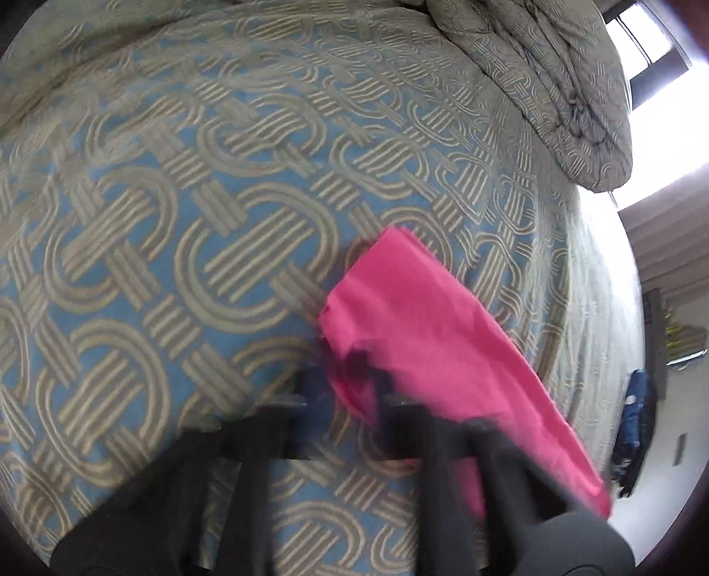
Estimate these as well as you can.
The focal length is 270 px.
What's the distance from my viewpoint to the spot at column 463, row 135?
228 mm
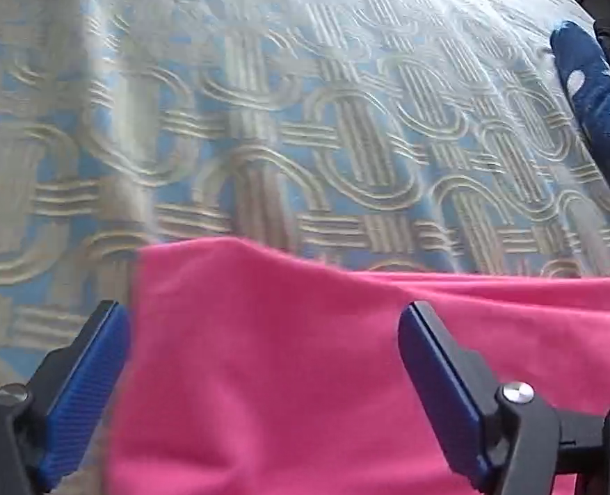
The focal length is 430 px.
What's the distance from my viewpoint to the spot at column 94, row 221?
153 mm
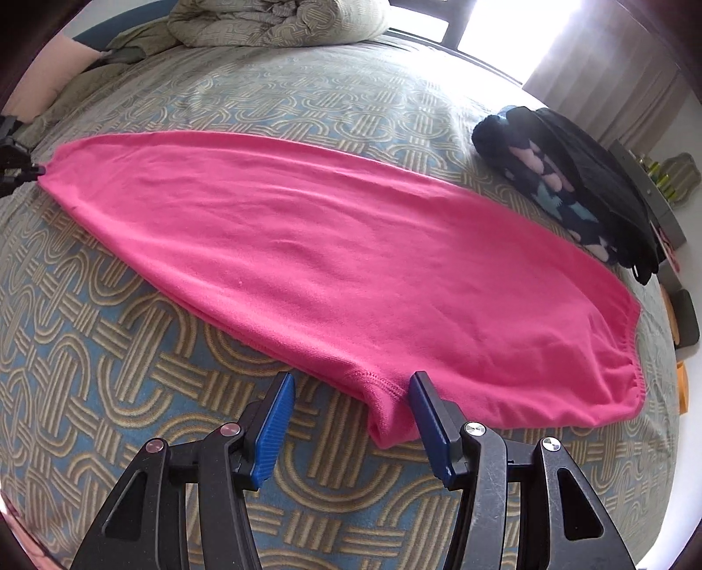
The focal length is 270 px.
What's the distance from my viewpoint to the spot at column 475, row 511?
45 mm
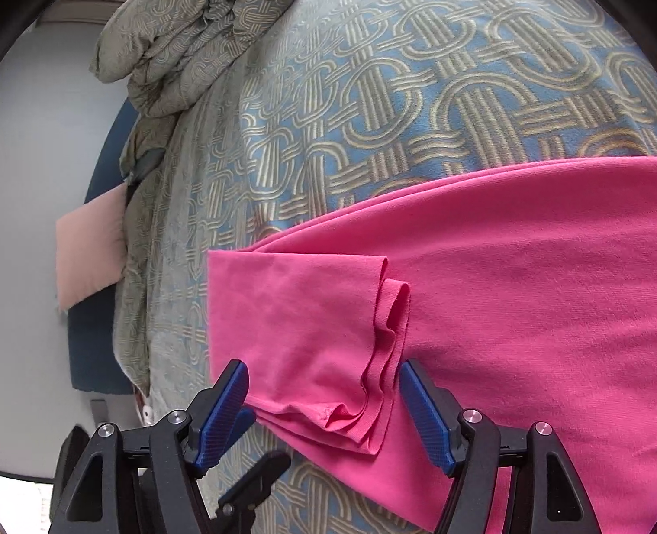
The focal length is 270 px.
What's the distance from my viewpoint to the spot at column 443, row 357?
98 mm
